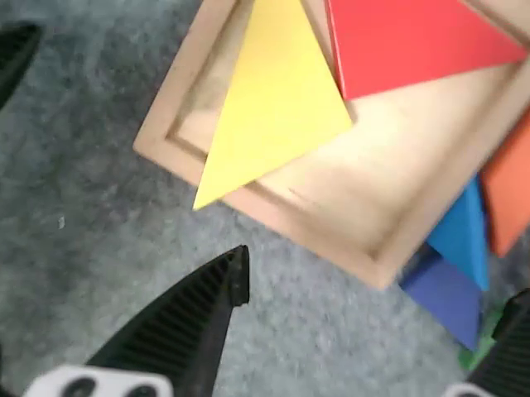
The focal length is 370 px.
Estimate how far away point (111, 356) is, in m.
0.078
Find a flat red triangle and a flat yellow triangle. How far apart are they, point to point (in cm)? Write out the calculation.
Flat red triangle: pixel (405, 42), depth ~ 14.1 cm
Flat yellow triangle: pixel (273, 99), depth ~ 14.7 cm
Gap in the image plane ~ 5.3 cm
Depth gap = 14.7 - 14.1 = 0.6 cm
Total distance = sqrt(gap in the image plane**2 + depth gap**2) = sqrt(5.3**2 + 0.6**2) = 5.3 cm
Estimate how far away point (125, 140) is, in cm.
16.0
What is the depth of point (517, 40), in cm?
14.2
